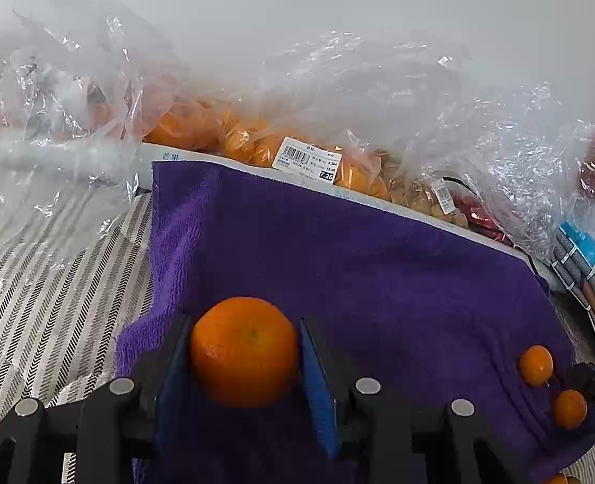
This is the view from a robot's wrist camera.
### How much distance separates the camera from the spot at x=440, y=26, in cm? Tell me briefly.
In camera coordinates, the spot at x=440, y=26 has a depth of 28.9 centimetres.

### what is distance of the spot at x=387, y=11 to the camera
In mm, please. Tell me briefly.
The depth of the spot at x=387, y=11 is 283 millimetres.

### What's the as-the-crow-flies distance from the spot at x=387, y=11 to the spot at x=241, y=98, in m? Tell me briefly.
The distance separating the spot at x=387, y=11 and the spot at x=241, y=98 is roughly 0.194 metres.

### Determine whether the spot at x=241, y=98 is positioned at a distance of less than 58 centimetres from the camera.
Yes

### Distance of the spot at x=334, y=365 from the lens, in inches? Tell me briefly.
The distance from the camera to the spot at x=334, y=365 is 3.5 inches.

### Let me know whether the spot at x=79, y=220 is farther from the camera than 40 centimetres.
No

